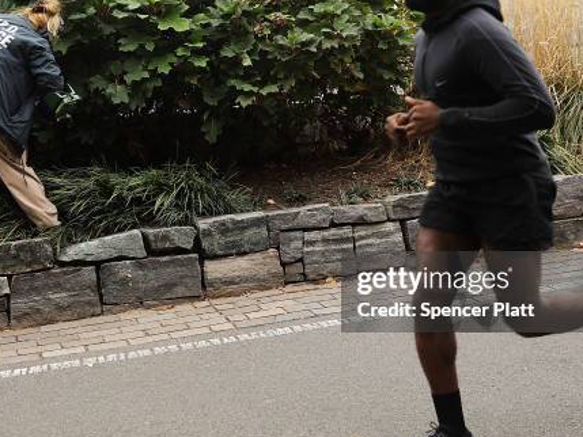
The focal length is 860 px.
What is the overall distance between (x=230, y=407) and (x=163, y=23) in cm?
338

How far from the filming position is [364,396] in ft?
13.7

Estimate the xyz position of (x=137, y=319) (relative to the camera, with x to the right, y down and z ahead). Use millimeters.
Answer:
(-1043, 687, 5828)

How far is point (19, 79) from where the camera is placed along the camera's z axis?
594 centimetres

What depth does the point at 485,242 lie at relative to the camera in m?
3.22

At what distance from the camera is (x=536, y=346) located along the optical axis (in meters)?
4.83

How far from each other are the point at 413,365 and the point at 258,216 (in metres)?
2.09

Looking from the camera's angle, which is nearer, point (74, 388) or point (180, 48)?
point (74, 388)

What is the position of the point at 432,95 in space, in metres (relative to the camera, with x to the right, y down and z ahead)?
(0.52, -0.45, 3.16)

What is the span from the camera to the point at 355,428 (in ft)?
12.5

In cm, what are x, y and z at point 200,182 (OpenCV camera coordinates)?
(-69, -27, 651)

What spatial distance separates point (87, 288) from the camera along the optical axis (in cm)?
589

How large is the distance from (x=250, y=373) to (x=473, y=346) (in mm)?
1260

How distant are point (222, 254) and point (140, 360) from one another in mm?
1451

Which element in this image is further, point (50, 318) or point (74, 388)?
point (50, 318)

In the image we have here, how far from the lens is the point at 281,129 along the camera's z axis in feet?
25.3

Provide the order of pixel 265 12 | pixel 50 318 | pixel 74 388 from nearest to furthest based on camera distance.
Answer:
pixel 74 388 → pixel 50 318 → pixel 265 12

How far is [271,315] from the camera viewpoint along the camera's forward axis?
576 cm

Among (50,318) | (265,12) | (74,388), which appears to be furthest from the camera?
(265,12)

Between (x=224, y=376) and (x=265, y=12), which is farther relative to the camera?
(x=265, y=12)

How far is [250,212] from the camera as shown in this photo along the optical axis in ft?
21.1

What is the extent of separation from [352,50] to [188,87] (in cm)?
136

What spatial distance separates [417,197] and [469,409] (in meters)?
2.98
